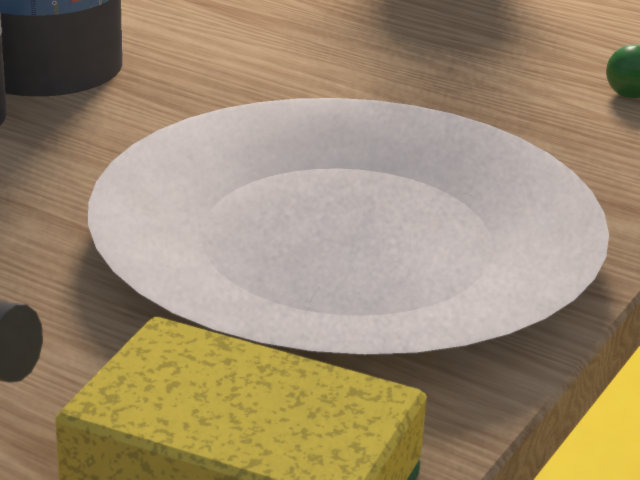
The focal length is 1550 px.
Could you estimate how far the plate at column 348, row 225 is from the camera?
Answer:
24.2 inches
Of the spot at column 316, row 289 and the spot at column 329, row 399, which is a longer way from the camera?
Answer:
the spot at column 316, row 289
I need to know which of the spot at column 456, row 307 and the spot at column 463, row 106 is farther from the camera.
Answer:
the spot at column 463, row 106
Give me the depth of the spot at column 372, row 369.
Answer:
21.1 inches
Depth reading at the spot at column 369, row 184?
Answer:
25.4 inches
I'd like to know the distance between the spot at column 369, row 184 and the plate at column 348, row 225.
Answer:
1.4 inches
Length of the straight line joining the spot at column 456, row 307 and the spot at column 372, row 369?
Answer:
1.7 inches
